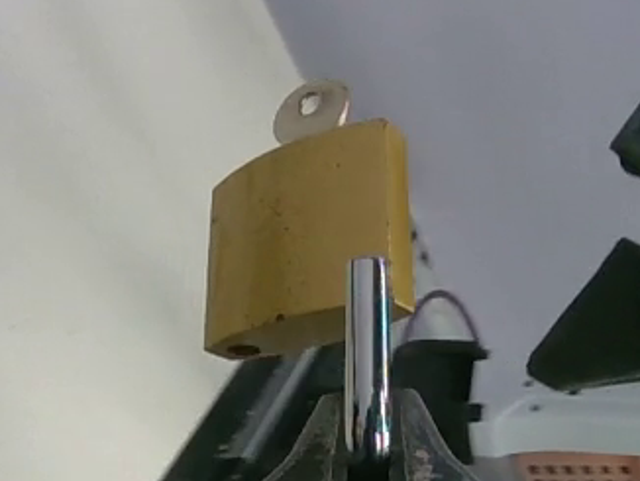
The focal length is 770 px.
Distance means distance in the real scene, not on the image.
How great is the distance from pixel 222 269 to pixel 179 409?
36.4 cm

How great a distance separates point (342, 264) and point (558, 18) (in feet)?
1.990

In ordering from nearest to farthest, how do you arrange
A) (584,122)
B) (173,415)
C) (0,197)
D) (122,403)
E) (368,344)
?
(368,344) < (0,197) < (122,403) < (173,415) < (584,122)

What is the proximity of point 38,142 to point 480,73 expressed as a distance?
42.9 cm

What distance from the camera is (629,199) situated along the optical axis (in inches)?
29.00

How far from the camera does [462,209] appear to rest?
2.677 feet

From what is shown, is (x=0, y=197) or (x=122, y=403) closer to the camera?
(x=0, y=197)

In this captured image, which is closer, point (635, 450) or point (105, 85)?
point (635, 450)

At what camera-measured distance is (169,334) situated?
1.655ft

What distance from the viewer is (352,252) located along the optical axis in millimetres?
142

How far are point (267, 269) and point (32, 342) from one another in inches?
12.23

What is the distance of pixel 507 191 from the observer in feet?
2.571

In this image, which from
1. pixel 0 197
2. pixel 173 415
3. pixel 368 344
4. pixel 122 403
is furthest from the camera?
pixel 173 415

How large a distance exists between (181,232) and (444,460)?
1.482 feet

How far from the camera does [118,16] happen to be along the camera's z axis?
0.532m

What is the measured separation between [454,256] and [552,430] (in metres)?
0.386

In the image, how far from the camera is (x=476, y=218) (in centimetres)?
81.6

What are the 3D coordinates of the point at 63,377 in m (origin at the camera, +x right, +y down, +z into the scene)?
(-0.141, 0.076, 0.429)

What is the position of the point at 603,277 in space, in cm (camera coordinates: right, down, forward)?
(9.8, 1.3, 25.7)

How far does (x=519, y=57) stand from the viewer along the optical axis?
70.7 centimetres

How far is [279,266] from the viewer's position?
0.479ft

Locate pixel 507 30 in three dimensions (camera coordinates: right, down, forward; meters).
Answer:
(0.171, -0.190, 0.698)

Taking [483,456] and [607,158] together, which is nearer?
[483,456]
